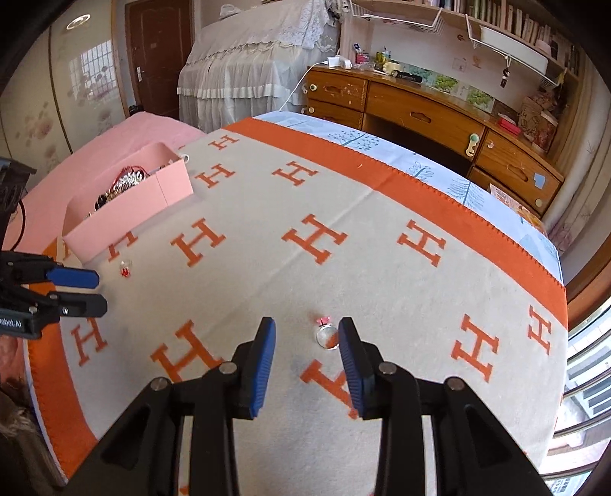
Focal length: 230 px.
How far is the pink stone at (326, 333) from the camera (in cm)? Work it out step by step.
Actual size: about 2.3 cm
Opposite edges: (326, 316), (326, 349)
Size in pixels = 349 - 316 = 33 px
Distance = focal length * actual size / size in pixels = 230 * 2.3 / 33 = 16.0 cm
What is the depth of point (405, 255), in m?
0.20
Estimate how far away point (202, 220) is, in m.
0.22
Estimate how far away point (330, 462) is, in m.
0.10
